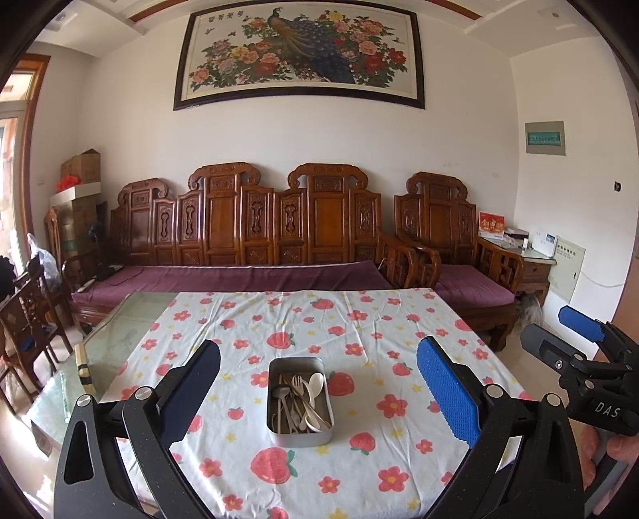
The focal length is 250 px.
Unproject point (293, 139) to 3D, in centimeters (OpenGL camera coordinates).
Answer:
(-16.6, 86.8, -144.2)

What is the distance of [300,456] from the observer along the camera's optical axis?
352mm

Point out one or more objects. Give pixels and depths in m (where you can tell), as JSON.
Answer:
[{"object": "glass-topped table", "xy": [116, 339]}, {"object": "flowered tablecloth", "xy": [359, 451], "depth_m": 0.363}, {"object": "carved wooden sofa", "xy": [255, 239], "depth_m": 1.542}, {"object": "rectangular metal tin", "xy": [300, 432]}]

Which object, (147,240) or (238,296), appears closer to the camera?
(238,296)

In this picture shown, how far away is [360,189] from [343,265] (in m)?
0.51

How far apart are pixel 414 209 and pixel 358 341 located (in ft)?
4.01

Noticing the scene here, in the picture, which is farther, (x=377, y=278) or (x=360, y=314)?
(x=377, y=278)

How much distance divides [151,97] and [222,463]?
2.20 metres

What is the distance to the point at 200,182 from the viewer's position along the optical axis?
4.794 ft

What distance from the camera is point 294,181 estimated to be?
4.933 ft

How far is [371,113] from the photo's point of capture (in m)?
1.39

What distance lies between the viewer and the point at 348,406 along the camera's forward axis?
47.0 cm

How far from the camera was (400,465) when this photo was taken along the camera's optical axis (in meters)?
0.32

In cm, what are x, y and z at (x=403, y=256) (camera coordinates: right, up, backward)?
(42.4, 7.7, -117.9)

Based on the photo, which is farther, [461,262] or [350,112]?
[461,262]

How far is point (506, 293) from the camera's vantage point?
113.6cm

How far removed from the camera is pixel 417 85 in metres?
1.29

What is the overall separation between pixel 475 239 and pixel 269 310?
1608 mm
